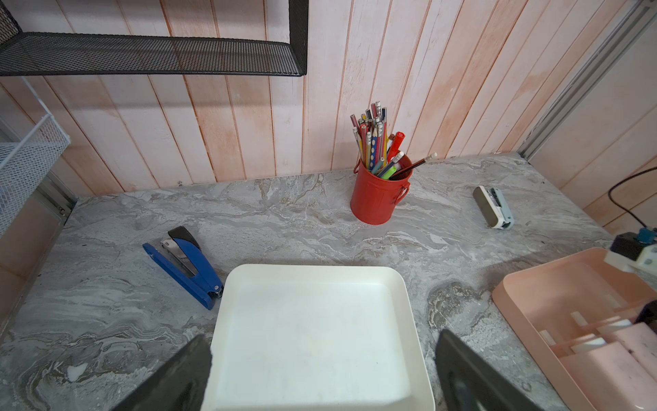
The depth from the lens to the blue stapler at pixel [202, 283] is 0.339 m.
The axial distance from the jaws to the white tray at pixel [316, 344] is 0.145 m.
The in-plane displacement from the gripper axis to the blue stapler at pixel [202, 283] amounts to 0.178 m to the left and 0.154 m down.
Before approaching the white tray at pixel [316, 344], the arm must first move 0.009 m to the left and 0.213 m down.
